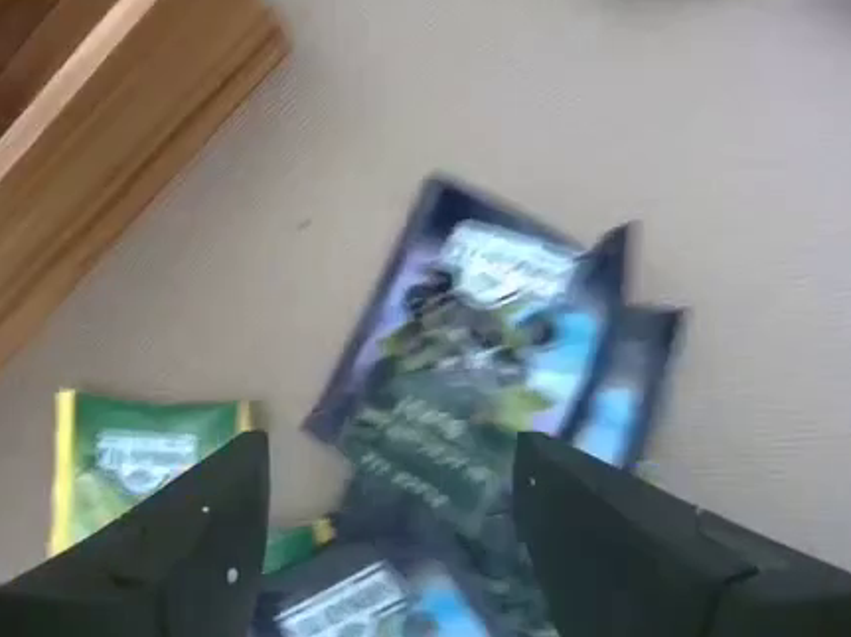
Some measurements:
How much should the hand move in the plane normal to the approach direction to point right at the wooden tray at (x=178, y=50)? left by 5.2 centimetres / up by 7.0 centimetres
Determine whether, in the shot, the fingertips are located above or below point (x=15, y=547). above
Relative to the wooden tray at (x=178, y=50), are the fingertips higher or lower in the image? lower
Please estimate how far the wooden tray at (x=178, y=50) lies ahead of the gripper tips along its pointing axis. 8.4 centimetres
